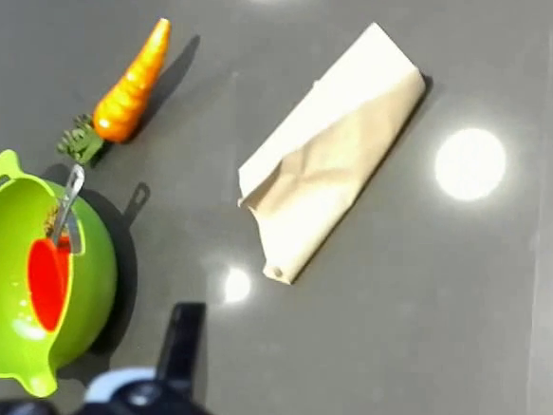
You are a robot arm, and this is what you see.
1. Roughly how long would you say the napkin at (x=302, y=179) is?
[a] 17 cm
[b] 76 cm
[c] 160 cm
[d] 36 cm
a
